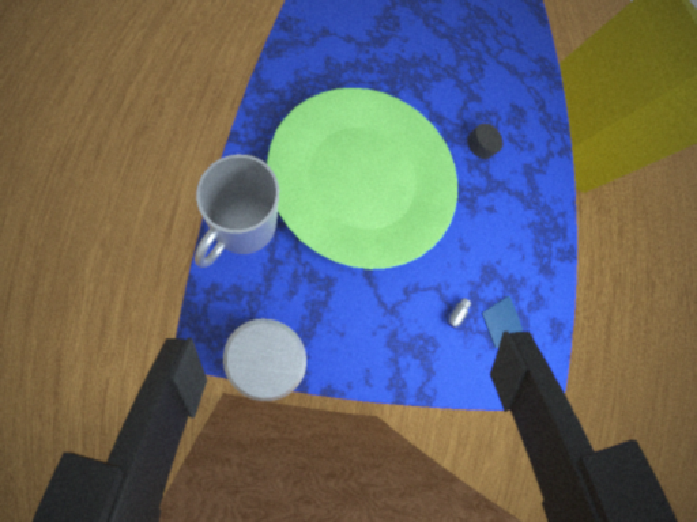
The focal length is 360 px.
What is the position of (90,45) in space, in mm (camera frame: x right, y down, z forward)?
(-1337, -1119, 1293)

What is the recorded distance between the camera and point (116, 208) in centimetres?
123.4

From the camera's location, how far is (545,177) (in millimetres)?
548

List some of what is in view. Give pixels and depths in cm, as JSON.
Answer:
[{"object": "plate", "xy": [364, 178], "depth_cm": 46.3}, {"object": "cap", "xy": [485, 140], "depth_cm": 49.3}, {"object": "plug", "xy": [458, 313], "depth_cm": 44.5}, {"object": "mug", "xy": [237, 207], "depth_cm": 42.0}, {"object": "can", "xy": [264, 359], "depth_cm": 29.9}, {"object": "tile", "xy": [501, 320], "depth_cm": 47.7}]

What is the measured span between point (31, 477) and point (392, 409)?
65.28 inches

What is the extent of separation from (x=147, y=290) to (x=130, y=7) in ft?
5.155

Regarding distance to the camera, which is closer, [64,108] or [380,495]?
[380,495]

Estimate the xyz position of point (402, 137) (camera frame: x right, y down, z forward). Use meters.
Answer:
(0.076, -0.173, 0.483)

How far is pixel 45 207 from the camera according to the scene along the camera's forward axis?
1.152 m

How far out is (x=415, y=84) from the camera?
51.6 centimetres

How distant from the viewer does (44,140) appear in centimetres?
118.2

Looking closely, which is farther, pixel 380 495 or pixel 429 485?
pixel 429 485

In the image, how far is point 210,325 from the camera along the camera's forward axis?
0.394 m

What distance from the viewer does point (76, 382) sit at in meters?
1.085

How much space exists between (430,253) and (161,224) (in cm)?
116.5

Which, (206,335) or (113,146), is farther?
(113,146)

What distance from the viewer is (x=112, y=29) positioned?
1.332m

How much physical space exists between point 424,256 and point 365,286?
0.297ft
